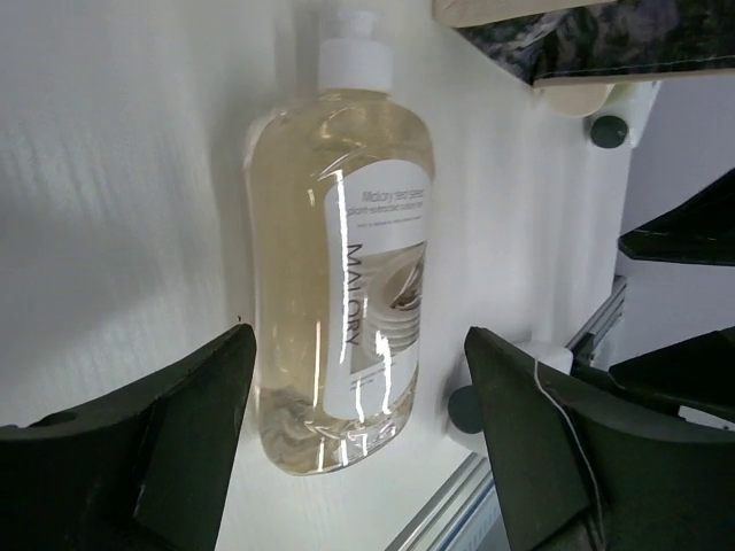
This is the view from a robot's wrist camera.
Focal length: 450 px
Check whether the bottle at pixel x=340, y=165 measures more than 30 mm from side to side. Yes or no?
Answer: Yes.
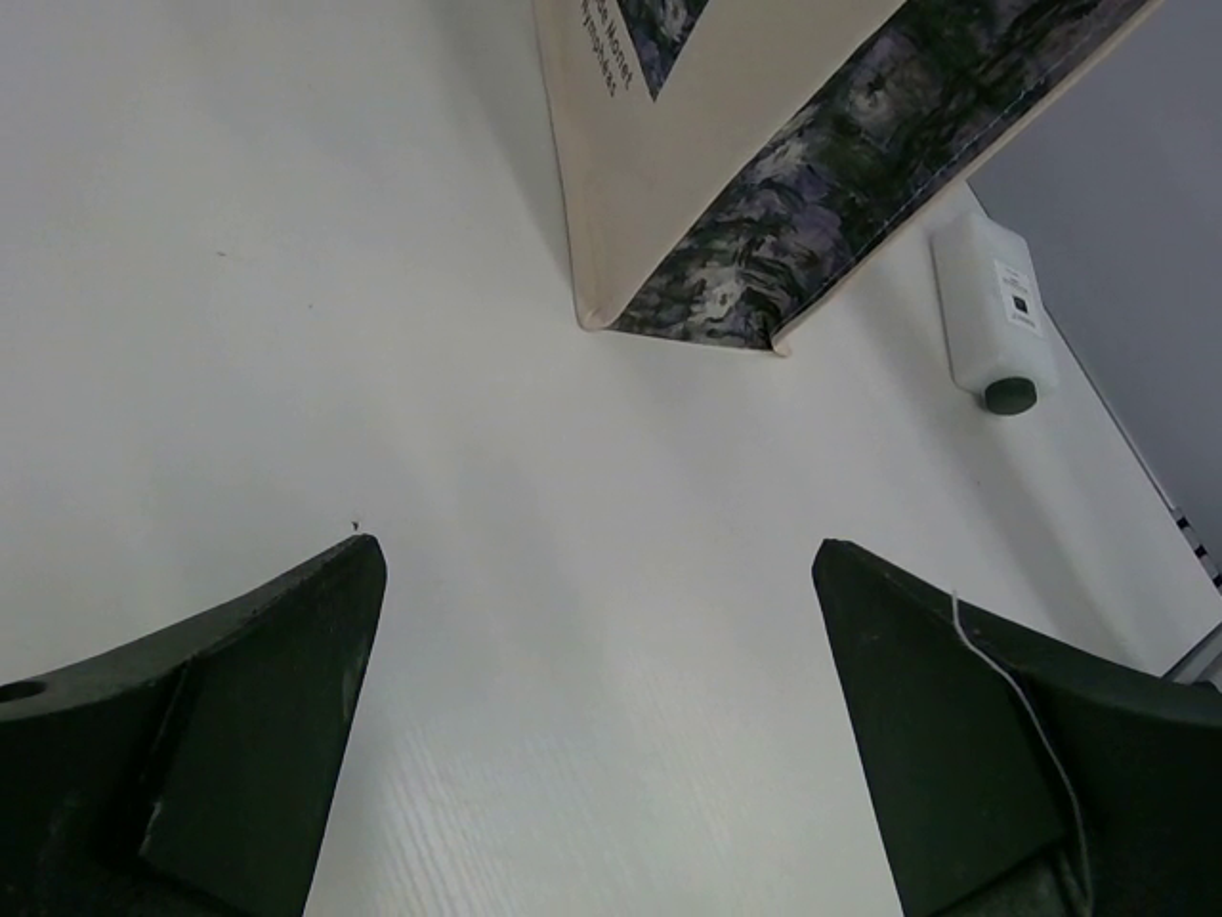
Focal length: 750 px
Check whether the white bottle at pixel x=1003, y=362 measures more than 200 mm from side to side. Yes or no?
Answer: No.
